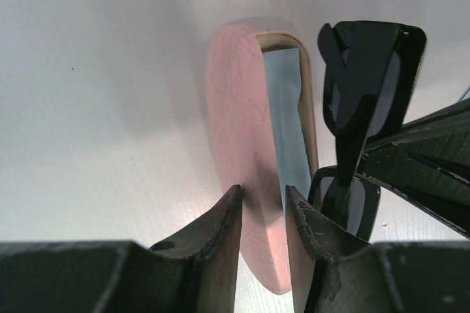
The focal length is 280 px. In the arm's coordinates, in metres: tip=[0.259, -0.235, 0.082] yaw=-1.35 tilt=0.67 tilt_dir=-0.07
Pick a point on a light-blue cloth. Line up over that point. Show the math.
Light-blue cloth: at (281, 60)
Spot straight below the gripper: (263, 191)
Error right in the picture ~ 0.028 m
Error up in the picture ~ 0.073 m
Picture right, in the arm's axes = (cos(yaw), sin(yaw)) = (cos(-1.35), sin(-1.35)) = (0.219, -0.976)
Picture up, in the arm's axes = (-sin(yaw), cos(yaw)) = (0.976, 0.219)
Move = error right * picture right + error up * picture up = 0.028 * (0.219, -0.976) + 0.073 * (0.976, 0.219) = (0.077, -0.011) m
New position = tip + move = (0.259, -0.235) + (0.077, -0.011) = (0.336, -0.246) m
Distance to move = sqrt(0.077**2 + (-0.011)**2) = 0.078 m
Lined up before moving (within 0.02 m)? 0.078 >= 0.02, so no
